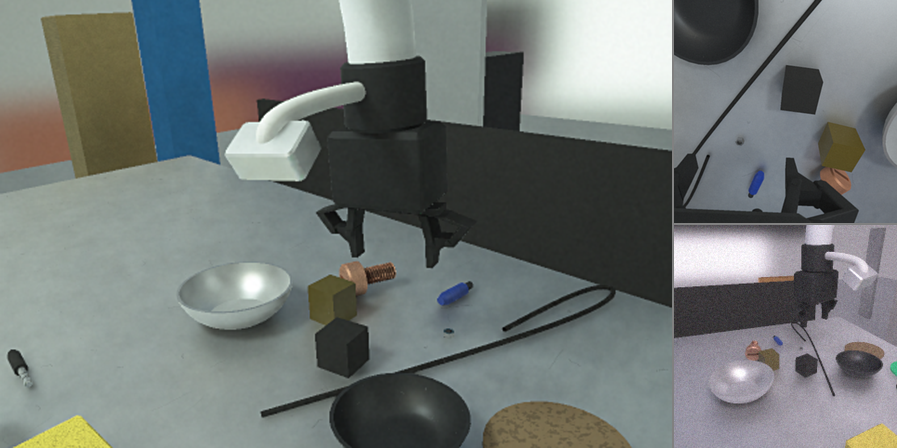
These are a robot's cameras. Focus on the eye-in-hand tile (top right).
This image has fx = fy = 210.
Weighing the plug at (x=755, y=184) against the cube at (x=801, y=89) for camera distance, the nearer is the cube.
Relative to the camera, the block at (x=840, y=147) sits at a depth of 214 mm.
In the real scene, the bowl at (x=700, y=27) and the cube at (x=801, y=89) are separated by 111 mm, point to point.
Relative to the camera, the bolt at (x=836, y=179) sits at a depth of 247 mm.
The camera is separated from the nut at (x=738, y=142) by 261 mm.
